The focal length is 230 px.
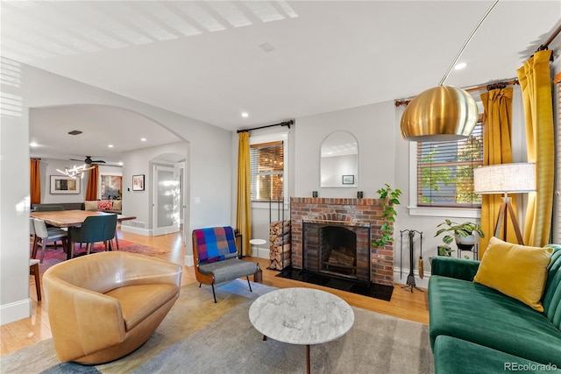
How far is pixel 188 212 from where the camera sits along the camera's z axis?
4191 mm

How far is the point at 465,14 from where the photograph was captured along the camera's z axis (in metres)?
1.71

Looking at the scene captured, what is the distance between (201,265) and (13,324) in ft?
5.82

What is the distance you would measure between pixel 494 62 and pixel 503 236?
1.85 metres

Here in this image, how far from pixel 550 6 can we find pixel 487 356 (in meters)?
2.35

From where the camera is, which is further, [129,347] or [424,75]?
[424,75]

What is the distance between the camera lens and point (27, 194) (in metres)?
2.45

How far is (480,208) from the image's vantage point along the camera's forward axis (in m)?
2.86

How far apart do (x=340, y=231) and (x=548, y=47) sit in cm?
294

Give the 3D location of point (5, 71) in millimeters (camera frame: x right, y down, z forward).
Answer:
(-2696, -1135, 2291)

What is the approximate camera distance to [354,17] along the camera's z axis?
1750mm

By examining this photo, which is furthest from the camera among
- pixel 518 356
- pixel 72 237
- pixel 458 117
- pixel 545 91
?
pixel 72 237

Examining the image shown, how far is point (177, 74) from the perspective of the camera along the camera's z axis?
2600mm

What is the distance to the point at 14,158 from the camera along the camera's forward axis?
235cm

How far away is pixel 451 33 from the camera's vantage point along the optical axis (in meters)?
1.92

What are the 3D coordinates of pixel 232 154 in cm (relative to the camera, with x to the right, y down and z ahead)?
(-103, -70, 504)

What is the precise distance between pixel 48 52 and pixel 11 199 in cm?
149

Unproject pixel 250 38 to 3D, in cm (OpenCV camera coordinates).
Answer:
(-26, -127, 198)

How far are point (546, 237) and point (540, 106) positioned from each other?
120cm

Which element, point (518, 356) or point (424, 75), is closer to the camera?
point (518, 356)

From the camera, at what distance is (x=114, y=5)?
5.38 ft

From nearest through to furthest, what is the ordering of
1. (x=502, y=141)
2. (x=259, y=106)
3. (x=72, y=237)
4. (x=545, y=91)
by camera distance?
(x=545, y=91) → (x=502, y=141) → (x=259, y=106) → (x=72, y=237)

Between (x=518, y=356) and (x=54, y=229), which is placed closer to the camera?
(x=518, y=356)
